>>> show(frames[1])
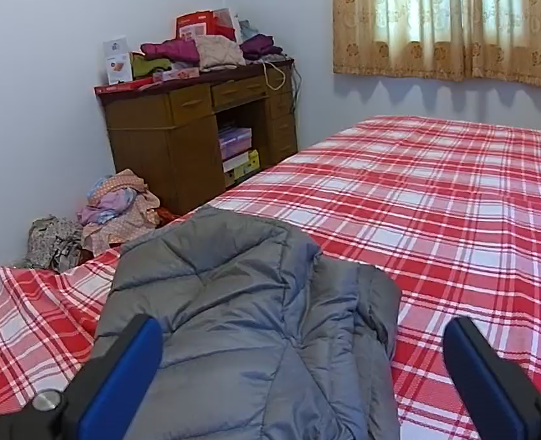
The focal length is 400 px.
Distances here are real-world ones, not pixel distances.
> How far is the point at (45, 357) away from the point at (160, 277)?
About 187 millimeters.
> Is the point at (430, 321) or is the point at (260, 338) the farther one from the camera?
The point at (430, 321).
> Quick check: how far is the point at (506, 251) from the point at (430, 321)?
About 219 millimeters.
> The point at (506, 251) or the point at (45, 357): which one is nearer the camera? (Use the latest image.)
The point at (45, 357).
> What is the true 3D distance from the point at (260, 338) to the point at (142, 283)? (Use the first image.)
About 166 millimeters.
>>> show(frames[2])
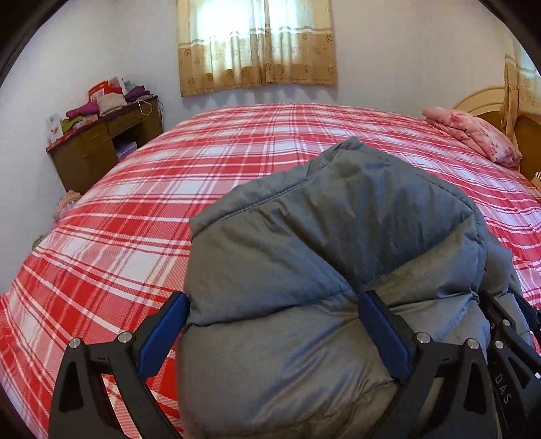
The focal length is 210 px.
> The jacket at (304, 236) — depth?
About 98 millimeters.
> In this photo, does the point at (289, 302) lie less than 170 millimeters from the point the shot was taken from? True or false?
True.
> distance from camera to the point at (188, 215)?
About 266 millimeters.
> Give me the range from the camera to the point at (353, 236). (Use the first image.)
About 632 millimeters.
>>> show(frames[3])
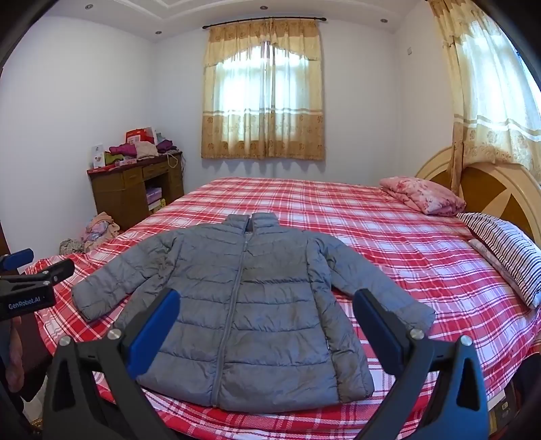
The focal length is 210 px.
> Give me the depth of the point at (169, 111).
About 2268 millimeters.
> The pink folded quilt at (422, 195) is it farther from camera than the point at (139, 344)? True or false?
True.
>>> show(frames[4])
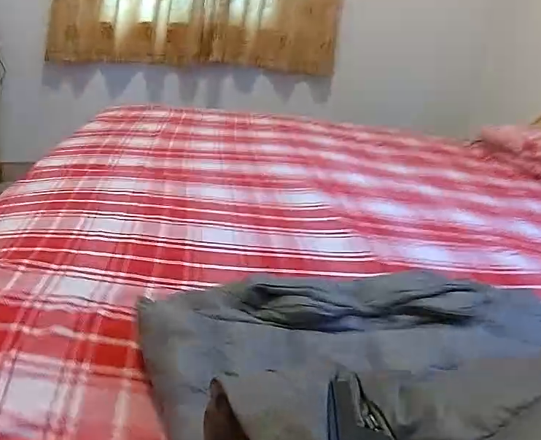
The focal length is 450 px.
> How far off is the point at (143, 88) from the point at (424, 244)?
About 1922 millimeters.
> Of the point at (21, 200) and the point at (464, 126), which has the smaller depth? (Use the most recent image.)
The point at (21, 200).
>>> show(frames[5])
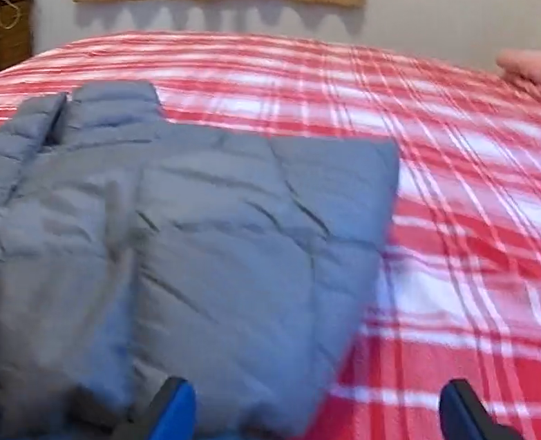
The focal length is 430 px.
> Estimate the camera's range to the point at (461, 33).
About 1875 millimeters.
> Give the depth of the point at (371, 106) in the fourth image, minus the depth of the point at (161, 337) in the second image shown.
2312 millimeters.
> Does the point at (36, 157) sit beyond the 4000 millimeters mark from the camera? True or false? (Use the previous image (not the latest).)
False.
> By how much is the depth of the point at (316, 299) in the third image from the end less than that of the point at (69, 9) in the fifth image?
1620 millimeters.
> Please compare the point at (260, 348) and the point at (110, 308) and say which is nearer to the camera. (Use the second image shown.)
The point at (260, 348).
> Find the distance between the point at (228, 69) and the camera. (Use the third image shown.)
About 1937 millimeters.
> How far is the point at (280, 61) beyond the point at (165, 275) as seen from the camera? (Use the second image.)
About 1201 millimeters.
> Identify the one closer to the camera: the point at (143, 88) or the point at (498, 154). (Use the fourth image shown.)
The point at (498, 154).
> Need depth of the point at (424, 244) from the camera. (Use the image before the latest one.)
About 723 millimeters.
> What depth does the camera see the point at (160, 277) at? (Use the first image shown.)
About 446 millimeters.
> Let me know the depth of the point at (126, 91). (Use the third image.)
About 1720 millimeters.
